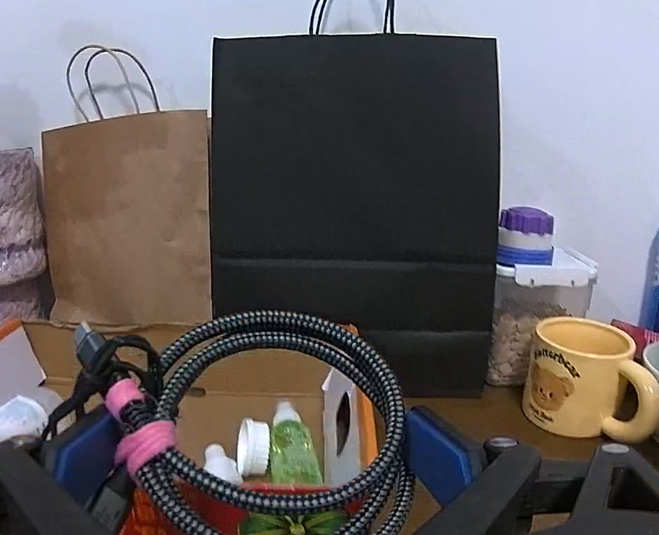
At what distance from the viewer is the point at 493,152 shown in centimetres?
42.5

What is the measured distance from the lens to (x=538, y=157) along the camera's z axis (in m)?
0.540

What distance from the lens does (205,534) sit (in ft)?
0.356

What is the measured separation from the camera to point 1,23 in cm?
51.5

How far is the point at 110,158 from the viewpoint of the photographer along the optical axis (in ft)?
1.637

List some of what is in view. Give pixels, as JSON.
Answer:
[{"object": "coiled braided cable", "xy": [395, 414]}, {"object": "pink tie", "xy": [141, 431]}]

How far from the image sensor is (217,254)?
0.459 metres

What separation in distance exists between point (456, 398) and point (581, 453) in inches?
5.37

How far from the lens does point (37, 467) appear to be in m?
0.072

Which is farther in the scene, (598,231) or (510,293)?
(598,231)

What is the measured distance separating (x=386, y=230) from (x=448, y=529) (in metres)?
0.391

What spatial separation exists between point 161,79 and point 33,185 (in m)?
0.190

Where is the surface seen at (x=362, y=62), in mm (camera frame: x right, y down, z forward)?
(32, -176, 422)

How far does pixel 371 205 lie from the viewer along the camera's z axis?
445 millimetres

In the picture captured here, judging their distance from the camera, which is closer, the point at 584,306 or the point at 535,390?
the point at 535,390

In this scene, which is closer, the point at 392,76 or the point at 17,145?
the point at 392,76

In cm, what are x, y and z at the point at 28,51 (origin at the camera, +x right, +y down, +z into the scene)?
(-36.5, -27.6, 52.5)

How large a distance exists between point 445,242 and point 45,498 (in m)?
0.413
